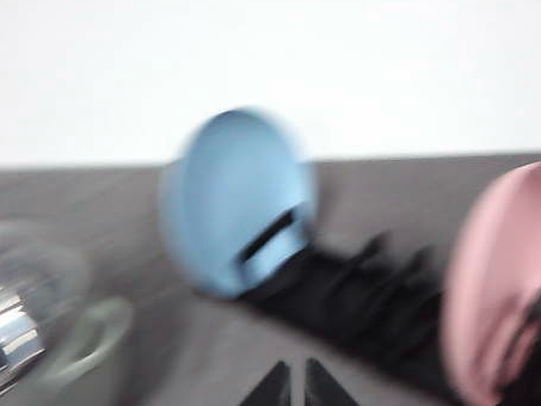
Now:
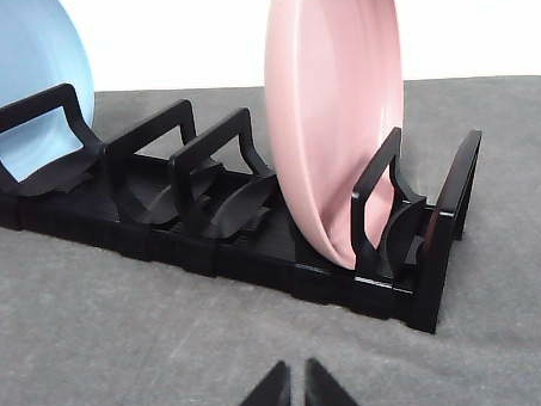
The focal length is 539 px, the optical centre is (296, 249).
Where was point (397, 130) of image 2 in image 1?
[540, 290]
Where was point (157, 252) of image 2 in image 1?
[354, 356]
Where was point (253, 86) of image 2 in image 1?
[423, 155]
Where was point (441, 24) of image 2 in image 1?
out of view
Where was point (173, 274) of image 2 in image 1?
[365, 373]
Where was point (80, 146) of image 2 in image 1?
[301, 248]
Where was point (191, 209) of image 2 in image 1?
[381, 334]
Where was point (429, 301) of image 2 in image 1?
out of view
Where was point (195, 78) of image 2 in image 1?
[374, 149]
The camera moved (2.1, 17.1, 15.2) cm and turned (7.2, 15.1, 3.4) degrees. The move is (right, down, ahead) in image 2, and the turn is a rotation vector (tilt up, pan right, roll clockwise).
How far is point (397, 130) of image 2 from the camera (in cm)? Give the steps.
Same point in image 1: (540, 290)
Lens distortion: small
Without the rotation = (540, 290) rotated by (-7.2, -15.1, -3.4) degrees = (390, 344)
Shift in y = 344 - 130 = 214 px
Pixels from centre = 344 - 249 = 95 px
Depth = (focal length × move down - pixels from centre × move ahead) / shift = (539 × 17.1 - 95 × 15.2) / 214 = (9216.9 - 1444) / 214 = 7772.9 / 214 = 36.3 cm
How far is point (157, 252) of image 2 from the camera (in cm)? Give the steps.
Same point in image 1: (354, 356)
Lens distortion: small
Without the rotation = (354, 356) rotated by (-7.2, -15.1, -3.4) degrees = (219, 430)
Shift in y = 430 - 252 = 178 px
Pixels from centre = 430 - 249 = 181 px
Depth = (focal length × move down - pixels from centre × move ahead) / shift = (539 × 17.1 - 181 × 15.2) / 178 = (9216.9 - 2751.2) / 178 = 6465.7 / 178 = 36.3 cm
